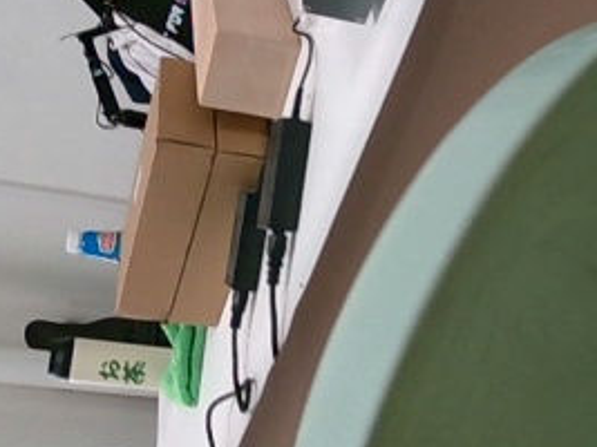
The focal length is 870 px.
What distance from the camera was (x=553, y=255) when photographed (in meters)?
0.191

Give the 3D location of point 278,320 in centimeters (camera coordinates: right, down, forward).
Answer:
(-1.9, 9.0, 82.1)

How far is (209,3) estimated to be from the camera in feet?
3.183

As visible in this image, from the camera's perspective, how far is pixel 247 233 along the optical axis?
941mm

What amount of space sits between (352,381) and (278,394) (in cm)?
64.6

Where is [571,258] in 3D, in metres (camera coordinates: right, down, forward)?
(0.061, 0.008, 0.195)

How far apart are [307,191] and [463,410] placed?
616mm

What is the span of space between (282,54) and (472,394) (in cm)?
74.4

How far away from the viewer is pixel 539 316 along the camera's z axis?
19.5 centimetres

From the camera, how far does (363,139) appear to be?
0.656m

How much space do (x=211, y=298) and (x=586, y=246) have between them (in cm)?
92.0

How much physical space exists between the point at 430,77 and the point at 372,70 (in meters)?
0.143

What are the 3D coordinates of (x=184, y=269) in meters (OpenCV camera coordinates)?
(-0.139, 0.055, 1.059)

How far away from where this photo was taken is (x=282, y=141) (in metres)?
0.814

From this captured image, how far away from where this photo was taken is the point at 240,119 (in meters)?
0.985

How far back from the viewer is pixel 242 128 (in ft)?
3.190

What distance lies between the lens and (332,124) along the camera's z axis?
0.744 metres
